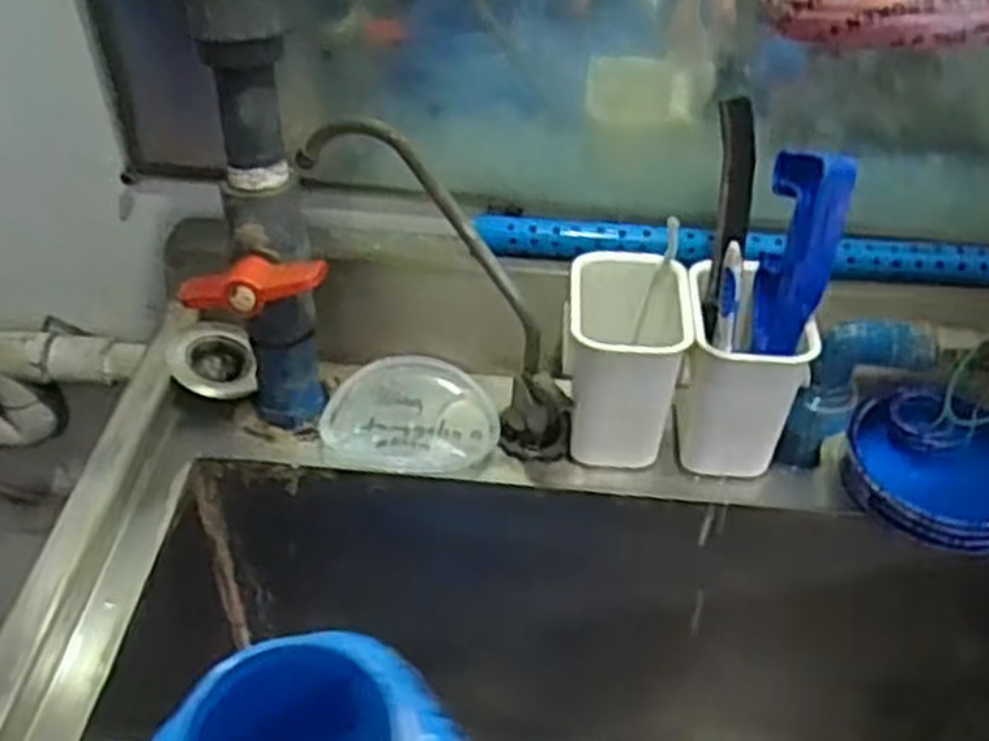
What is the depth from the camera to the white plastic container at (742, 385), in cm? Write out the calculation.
Opposite edges: (710, 261), (689, 471)
Actual size across the view ≈ 13.4 cm
Size in the image = √((710 − 689)² + (471 − 261)²) = 211 px
Focal length ≈ 1010 px
Distance = focal length × actual size ÷ size in the image = 1010 × 13.4 ÷ 211 = 64.1 cm
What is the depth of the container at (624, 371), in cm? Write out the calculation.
Opposite edges: (632, 253), (624, 469)
Actual size across the view ≈ 13.7 cm
Size in the image = √((632 − 624)² + (469 − 253)²) = 216 px
Distance = focal length × actual size ÷ size in the image = 1010 × 13.7 ÷ 216 = 64.1 cm
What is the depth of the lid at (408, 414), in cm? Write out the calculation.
Opposite edges: (325, 407), (500, 432)
Actual size across the view ≈ 11.9 cm
Size in the image = √((500 − 325)² + (432 − 407)²) = 177 px
Distance = focal length × actual size ÷ size in the image = 1010 × 11.9 ÷ 177 = 67.9 cm
